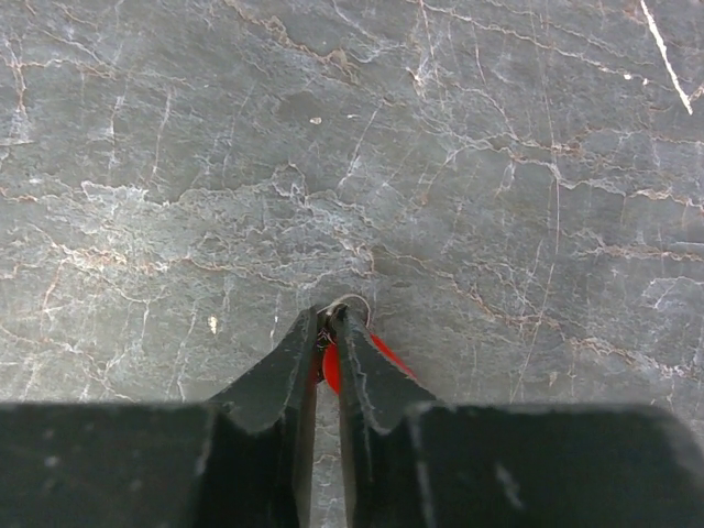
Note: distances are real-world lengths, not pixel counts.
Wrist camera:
Prompt: Estimate the distance that separates point column 664, row 308 and point column 550, row 306. Reply in plain English.
Response: About 4 cm.

Prompt: Estimate the distance that separates point column 105, row 64 and point column 56, row 224. Reply in plain English.
Response: About 5 cm.

Prompt: Estimate the distance that separates point column 603, row 31 and point column 494, row 44. Reply in plain English.
Response: About 4 cm.

Prompt: Depth estimate for point column 494, row 44, please. Reply in plain English.
Response: Depth: 17 cm.

Prompt: How far into the scene is point column 105, row 64, counting from the camera? Reply in plain English.
Response: Close to 15 cm.

Prompt: what is distance of point column 683, row 400 to the camera
Reply in plain English.
Response: Looks like 18 cm.

Prompt: Is the camera more than 10 cm away from point column 603, row 31? (Y/N)
Response: Y

Prompt: Give me the range from the camera to point column 550, row 306. Reply in plain English.
Response: About 17 cm from the camera.

